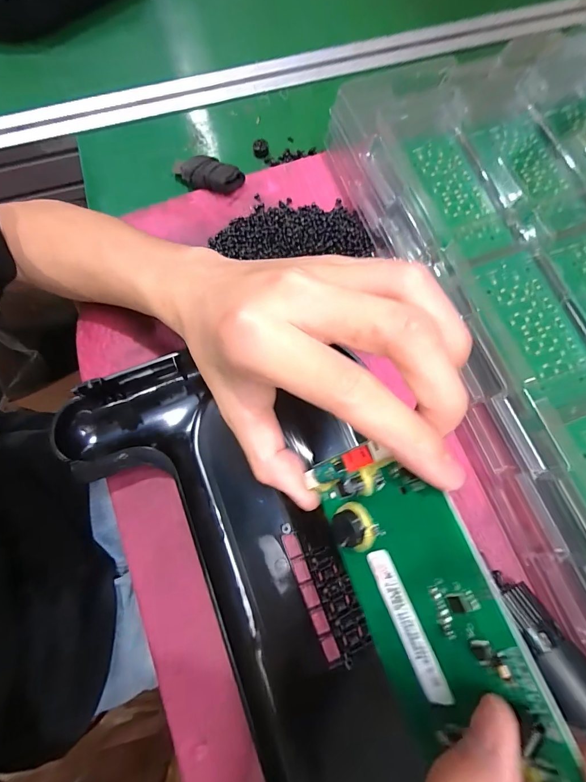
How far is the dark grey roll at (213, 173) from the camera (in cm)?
33.1
